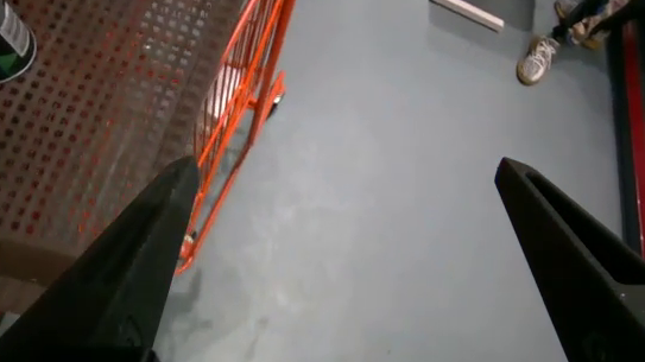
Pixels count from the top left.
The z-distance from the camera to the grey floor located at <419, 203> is 1.19 m.
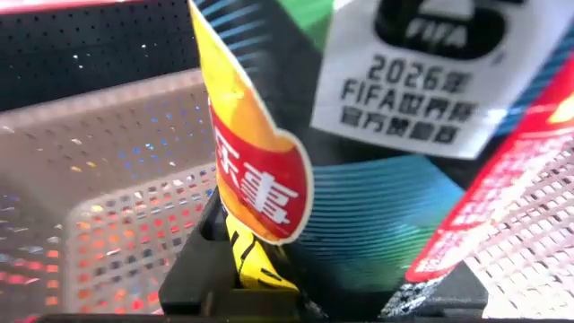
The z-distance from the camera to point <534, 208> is 0.24 m.
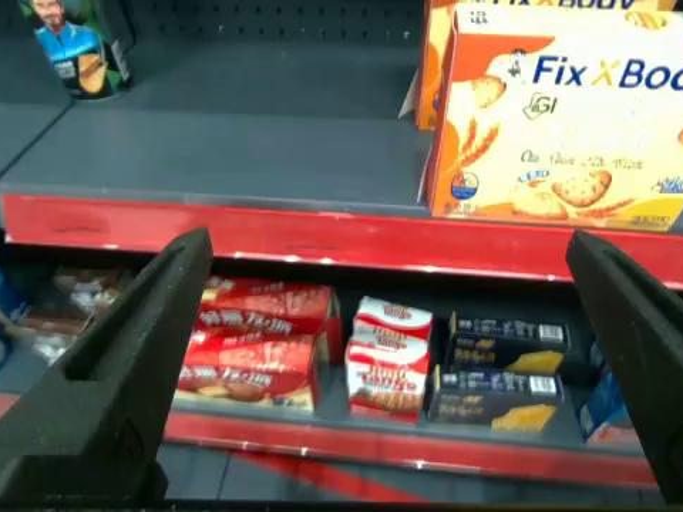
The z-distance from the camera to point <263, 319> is 0.63 m.
